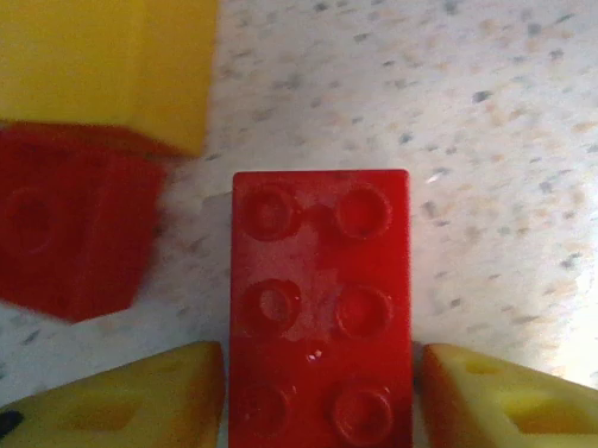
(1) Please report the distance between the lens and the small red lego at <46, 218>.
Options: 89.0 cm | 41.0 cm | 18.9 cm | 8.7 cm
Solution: 8.7 cm
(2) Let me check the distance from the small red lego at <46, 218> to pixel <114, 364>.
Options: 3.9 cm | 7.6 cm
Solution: 3.9 cm
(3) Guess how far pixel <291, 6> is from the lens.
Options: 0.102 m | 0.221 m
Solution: 0.102 m
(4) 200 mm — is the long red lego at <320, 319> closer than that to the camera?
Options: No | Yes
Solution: Yes
